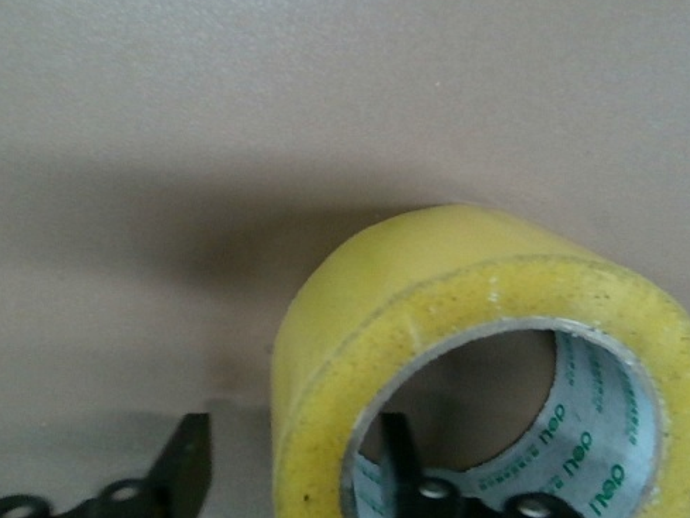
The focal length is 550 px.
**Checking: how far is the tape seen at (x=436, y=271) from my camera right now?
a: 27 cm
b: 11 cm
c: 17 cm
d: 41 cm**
b

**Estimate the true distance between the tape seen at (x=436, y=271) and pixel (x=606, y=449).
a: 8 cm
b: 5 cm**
a

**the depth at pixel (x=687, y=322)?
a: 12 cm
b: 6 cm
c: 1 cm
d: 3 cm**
a

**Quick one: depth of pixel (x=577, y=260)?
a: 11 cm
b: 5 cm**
a

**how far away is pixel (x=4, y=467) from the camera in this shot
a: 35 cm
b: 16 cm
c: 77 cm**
b

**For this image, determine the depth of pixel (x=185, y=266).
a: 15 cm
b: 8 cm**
a

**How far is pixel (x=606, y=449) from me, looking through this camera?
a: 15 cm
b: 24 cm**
a

